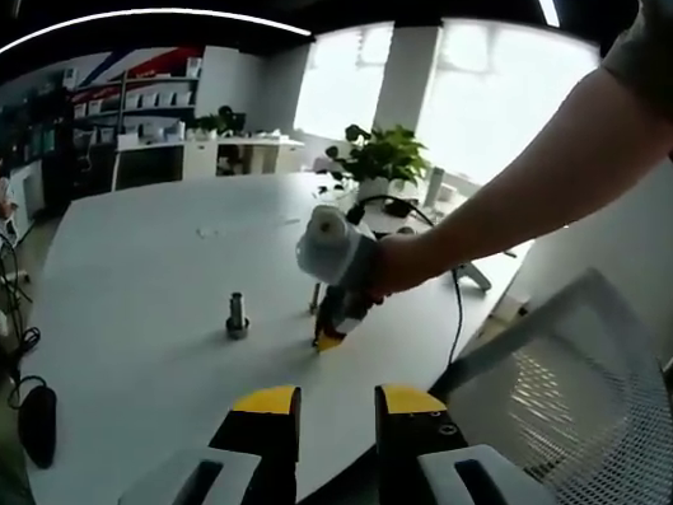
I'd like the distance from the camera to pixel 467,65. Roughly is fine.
About 81 inches.
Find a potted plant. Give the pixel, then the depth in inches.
384,154, 40 inches
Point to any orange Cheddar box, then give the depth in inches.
I don't see the orange Cheddar box anywhere in the frame.
